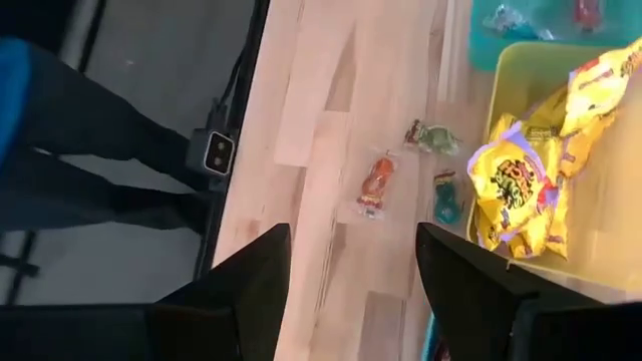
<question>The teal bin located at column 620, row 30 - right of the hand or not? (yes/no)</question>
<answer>yes</answer>
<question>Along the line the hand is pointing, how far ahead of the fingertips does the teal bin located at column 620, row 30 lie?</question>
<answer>25.8 cm</answer>
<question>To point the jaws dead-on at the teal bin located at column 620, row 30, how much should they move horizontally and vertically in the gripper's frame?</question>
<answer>28.0 cm to the right, then 8.3 cm up</answer>
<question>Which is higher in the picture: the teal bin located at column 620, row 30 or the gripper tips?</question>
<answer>the teal bin located at column 620, row 30</answer>
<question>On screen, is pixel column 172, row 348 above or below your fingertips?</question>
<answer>below</answer>
